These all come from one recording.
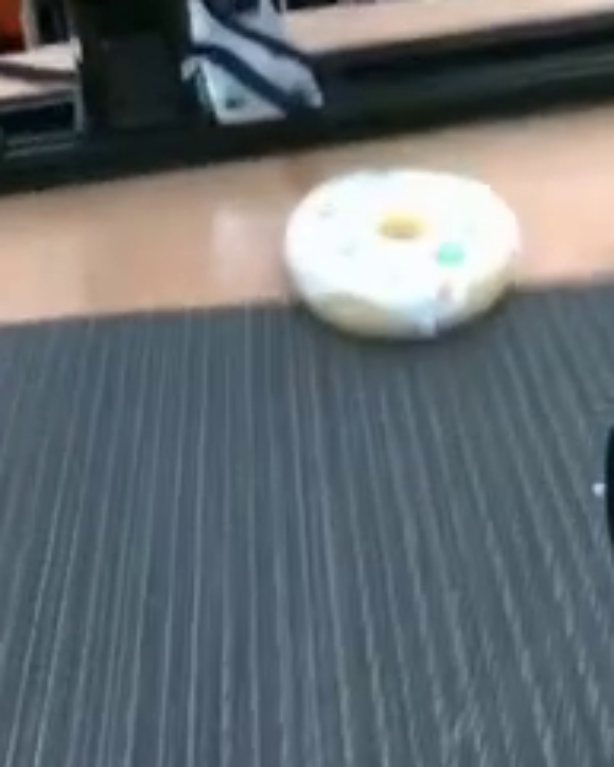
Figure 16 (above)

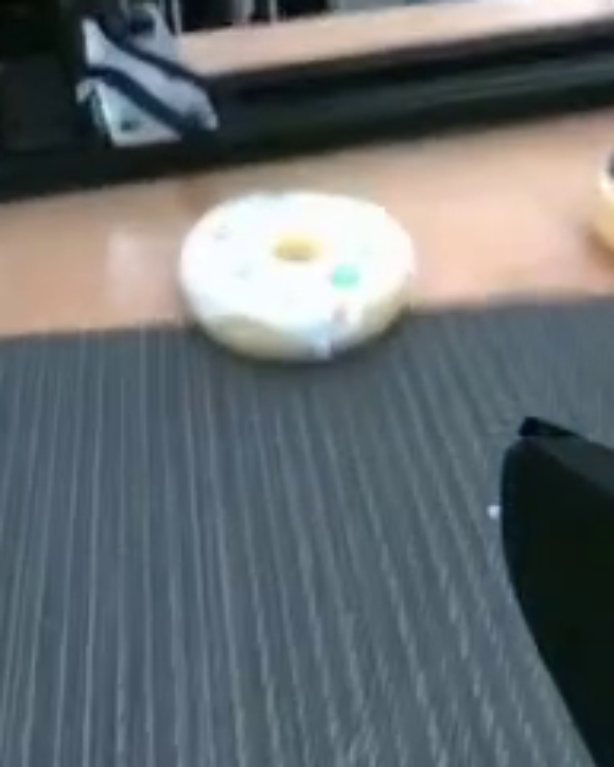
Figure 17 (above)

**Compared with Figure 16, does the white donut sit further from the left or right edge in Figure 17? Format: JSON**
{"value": "right"}

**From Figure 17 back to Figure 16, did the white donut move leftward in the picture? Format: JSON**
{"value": "no"}

